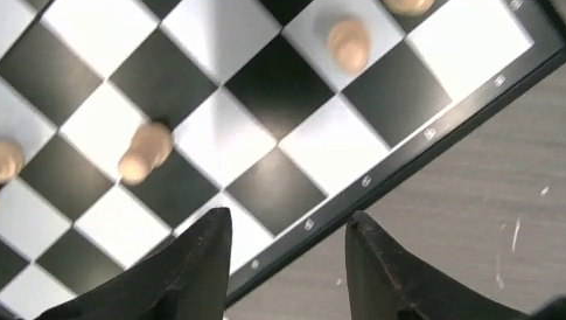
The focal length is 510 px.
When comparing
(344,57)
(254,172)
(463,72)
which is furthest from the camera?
(254,172)

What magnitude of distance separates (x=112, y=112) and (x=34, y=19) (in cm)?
4.3

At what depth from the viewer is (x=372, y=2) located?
17.6cm

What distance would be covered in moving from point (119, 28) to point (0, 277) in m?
0.138

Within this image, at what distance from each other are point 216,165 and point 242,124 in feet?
0.069

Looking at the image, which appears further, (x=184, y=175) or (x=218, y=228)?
(x=184, y=175)

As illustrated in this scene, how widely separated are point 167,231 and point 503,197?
0.490 ft

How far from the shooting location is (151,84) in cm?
19.4

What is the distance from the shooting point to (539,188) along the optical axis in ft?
0.718

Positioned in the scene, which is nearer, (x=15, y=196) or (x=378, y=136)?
(x=378, y=136)

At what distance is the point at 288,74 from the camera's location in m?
0.189

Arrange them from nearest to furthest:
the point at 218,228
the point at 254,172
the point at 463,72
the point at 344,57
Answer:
the point at 218,228
the point at 344,57
the point at 463,72
the point at 254,172

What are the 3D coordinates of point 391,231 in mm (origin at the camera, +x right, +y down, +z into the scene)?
(50, 33, 233)

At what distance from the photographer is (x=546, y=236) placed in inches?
9.00

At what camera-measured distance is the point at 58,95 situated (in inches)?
7.82

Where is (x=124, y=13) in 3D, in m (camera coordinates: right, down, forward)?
(-0.057, -0.053, 0.184)

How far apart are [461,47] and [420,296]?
12.5cm

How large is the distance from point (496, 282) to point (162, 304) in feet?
0.677

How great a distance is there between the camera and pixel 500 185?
220 millimetres

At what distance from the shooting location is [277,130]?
0.198 m

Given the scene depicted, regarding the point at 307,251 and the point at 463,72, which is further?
the point at 307,251

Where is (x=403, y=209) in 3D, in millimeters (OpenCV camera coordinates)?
(55, 23, 228)

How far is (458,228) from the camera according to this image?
0.755 feet
